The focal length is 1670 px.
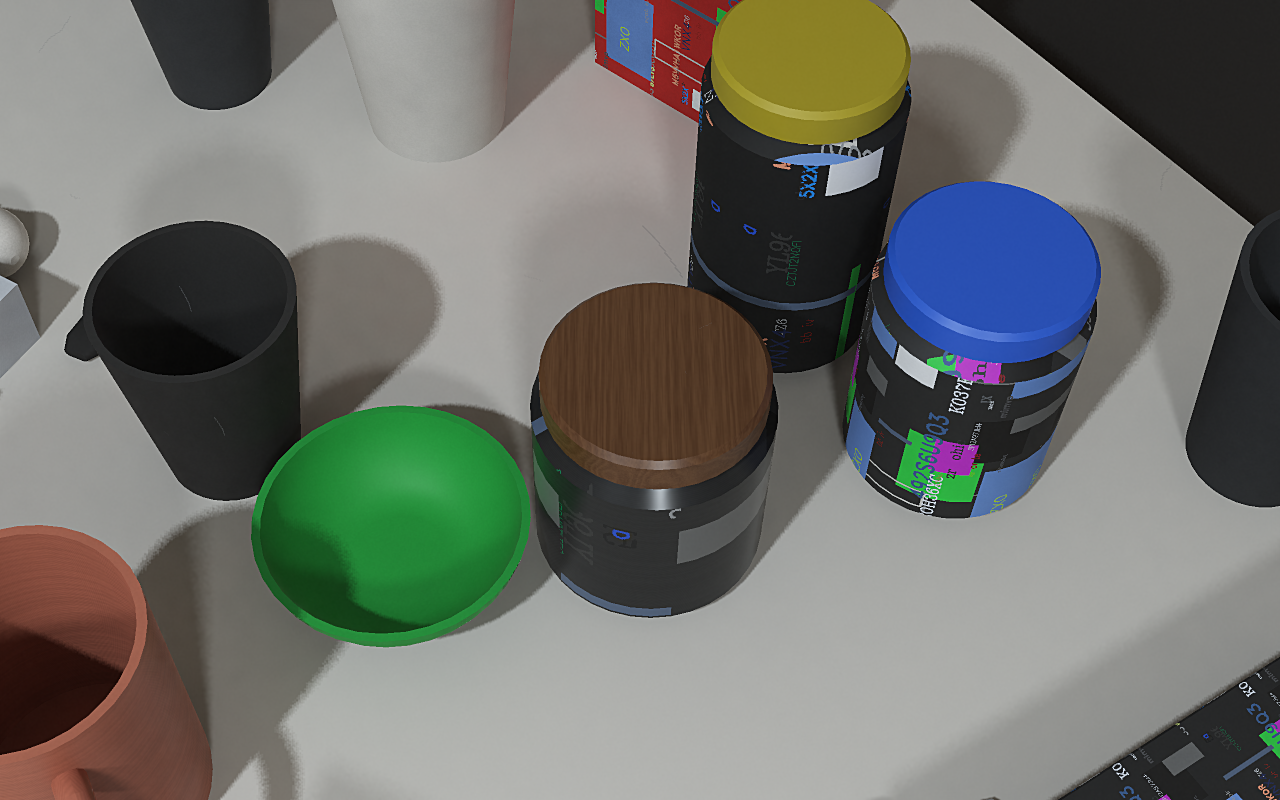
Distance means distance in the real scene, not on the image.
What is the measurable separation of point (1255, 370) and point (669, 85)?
0.944 ft

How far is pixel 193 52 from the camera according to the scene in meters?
0.705

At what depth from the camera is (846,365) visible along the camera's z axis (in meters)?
0.662

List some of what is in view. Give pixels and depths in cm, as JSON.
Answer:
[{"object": "cup", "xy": [201, 326], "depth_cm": 61.5}]

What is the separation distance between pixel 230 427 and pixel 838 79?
9.33 inches

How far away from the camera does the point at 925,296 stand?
0.542 metres

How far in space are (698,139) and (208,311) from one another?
0.189 meters

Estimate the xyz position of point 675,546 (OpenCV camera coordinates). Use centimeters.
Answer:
(1.2, 4.8, 54.9)

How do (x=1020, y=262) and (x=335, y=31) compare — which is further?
(x=335, y=31)

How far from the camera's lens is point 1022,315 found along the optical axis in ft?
1.766

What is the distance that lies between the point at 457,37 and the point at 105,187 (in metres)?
0.171

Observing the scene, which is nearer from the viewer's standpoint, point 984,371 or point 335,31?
point 984,371

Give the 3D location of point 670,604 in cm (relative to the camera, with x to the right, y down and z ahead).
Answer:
(1.1, 7.1, 58.0)

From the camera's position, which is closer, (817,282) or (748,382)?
(748,382)

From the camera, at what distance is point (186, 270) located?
59.5 cm

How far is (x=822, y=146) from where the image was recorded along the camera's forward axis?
55.8cm

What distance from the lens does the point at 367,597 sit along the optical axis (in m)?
0.591

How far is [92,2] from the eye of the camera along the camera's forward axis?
77.8cm
